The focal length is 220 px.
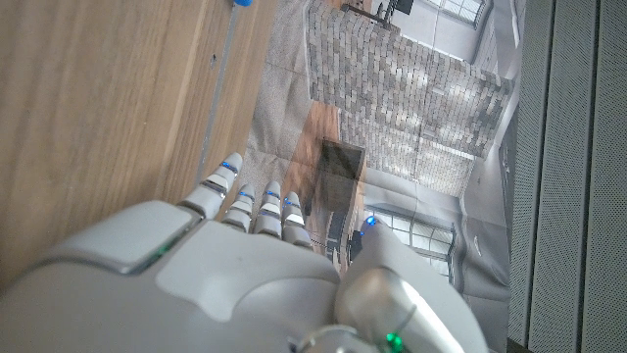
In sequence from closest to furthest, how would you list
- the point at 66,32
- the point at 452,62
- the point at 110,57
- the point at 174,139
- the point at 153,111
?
1. the point at 66,32
2. the point at 110,57
3. the point at 153,111
4. the point at 174,139
5. the point at 452,62

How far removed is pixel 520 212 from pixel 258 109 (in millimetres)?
1618

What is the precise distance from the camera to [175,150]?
7.95 inches

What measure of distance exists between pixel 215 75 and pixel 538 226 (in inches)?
67.40

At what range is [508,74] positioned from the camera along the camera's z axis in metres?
0.729

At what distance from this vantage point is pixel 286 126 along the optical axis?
1.892 feet

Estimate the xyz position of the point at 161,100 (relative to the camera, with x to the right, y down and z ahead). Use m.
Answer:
(-0.113, -0.057, 0.166)

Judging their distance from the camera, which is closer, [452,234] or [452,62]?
[452,234]

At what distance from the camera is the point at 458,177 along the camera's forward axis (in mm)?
656

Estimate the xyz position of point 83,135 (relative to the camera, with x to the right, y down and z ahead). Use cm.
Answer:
(-11.3, -2.1, 10.9)

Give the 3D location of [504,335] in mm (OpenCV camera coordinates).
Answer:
(567, 414, 632)

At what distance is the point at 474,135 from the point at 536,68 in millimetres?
1224

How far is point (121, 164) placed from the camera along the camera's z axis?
13.9cm

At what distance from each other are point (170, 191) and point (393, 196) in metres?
0.543

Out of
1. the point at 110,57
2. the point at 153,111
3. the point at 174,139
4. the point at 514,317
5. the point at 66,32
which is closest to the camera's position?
the point at 66,32

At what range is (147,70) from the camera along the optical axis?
0.145 meters

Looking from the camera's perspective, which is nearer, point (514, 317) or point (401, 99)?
point (401, 99)

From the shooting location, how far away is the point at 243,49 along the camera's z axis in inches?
13.80

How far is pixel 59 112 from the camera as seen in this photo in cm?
9.6

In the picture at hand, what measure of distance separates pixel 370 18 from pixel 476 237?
687mm

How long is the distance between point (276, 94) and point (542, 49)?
1.770 m

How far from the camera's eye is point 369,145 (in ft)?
2.001

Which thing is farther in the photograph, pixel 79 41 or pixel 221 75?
pixel 221 75
